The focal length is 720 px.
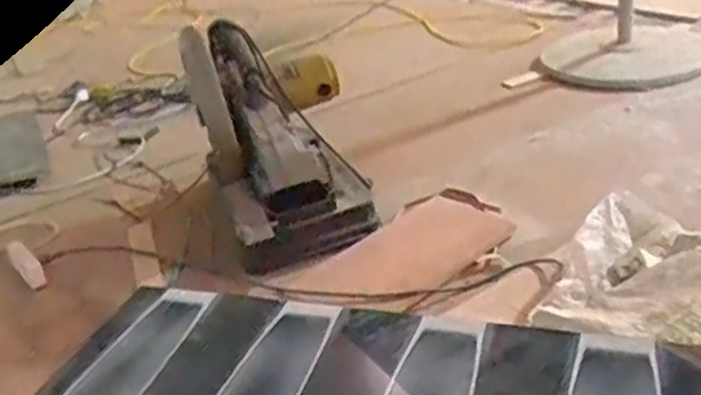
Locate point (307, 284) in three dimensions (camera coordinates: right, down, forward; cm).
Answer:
(-7.1, 14.2, 117.5)

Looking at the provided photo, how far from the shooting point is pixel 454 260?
121.5 cm

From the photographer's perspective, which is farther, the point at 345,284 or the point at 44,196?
the point at 44,196

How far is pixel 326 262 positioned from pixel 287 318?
1.694ft

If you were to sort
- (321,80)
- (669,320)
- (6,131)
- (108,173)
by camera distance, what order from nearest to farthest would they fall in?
(669,320), (321,80), (108,173), (6,131)

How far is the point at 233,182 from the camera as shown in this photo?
121.8 centimetres

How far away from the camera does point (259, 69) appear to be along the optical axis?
4.076 feet

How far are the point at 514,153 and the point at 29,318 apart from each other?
96.1cm

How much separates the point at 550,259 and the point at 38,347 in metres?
0.83

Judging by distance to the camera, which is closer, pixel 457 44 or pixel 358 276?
pixel 358 276

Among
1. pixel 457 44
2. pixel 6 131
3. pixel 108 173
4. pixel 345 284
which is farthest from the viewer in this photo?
pixel 457 44

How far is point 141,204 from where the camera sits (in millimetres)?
1570

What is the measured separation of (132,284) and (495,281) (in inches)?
25.46

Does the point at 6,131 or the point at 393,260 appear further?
the point at 6,131

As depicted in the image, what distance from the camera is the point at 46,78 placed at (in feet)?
7.97

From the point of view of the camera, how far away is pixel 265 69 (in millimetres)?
1267

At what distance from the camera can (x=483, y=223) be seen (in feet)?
4.09

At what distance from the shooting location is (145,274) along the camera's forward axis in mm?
1338

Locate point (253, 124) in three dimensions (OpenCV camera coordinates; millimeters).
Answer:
(-162, -122, 1200)

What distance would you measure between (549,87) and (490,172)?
365 millimetres

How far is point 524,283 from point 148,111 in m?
1.30

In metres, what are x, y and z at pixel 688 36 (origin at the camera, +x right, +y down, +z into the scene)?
(0.861, -0.410, 1.827)

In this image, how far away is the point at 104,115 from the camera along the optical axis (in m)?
2.08
